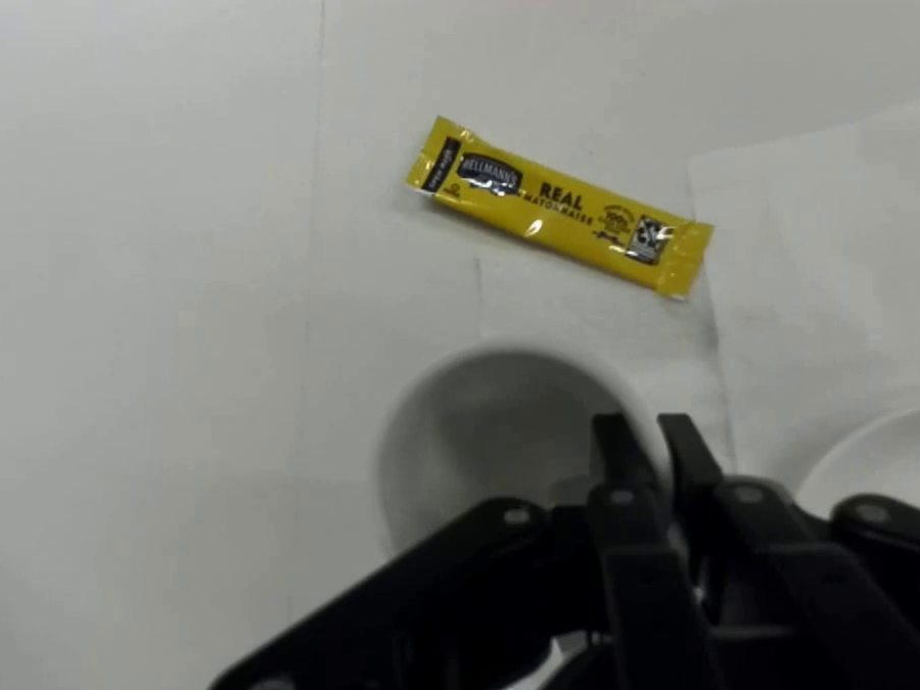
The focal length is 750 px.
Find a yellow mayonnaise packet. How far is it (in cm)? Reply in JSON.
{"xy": [562, 211], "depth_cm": 26.6}
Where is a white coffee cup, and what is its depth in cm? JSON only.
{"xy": [495, 429], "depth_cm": 20.5}
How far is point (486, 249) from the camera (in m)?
0.28
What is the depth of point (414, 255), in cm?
28.5
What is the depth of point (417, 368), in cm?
28.7
